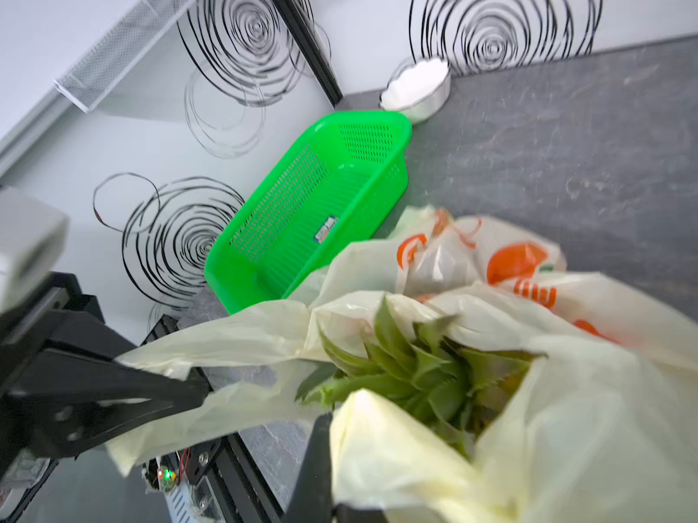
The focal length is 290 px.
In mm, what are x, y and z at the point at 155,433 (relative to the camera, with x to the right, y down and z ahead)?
(-119, 98, 173)

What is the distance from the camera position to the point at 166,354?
16.1 cm

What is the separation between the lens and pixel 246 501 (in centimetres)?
35.7

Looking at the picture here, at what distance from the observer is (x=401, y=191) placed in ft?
1.583

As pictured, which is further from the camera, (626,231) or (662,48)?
(662,48)

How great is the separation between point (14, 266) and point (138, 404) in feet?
0.325

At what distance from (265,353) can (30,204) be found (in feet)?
0.421

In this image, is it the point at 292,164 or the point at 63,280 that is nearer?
the point at 63,280

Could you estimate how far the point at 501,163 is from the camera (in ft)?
1.421

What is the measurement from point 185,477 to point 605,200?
0.634 meters

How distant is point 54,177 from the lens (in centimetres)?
50.5

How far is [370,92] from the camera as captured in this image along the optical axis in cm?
74.3

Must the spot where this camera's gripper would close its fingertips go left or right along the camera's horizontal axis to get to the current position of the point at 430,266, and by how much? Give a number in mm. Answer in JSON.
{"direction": "right", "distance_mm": 74}

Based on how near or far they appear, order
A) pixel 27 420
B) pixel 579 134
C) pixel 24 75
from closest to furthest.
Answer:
pixel 27 420, pixel 579 134, pixel 24 75

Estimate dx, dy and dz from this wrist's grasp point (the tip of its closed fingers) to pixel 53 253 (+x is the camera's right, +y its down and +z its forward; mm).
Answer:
(-123, -54, 24)

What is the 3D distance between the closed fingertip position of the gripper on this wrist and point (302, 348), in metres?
0.103

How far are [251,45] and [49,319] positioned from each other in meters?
0.741

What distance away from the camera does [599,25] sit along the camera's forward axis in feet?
1.494

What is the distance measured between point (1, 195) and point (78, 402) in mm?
103

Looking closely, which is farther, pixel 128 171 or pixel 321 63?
pixel 321 63

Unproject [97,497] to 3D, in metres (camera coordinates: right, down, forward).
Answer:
(-0.441, 0.387, 0.487)

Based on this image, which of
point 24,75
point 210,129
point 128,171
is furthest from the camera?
point 210,129

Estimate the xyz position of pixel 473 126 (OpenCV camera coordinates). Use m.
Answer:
(0.206, -0.211, 0.500)

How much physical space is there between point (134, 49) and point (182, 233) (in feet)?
1.124

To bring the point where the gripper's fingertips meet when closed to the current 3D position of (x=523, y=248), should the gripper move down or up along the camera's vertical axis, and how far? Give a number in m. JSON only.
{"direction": "up", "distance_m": 0.060}

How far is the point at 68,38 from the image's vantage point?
469 millimetres

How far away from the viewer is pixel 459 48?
586mm
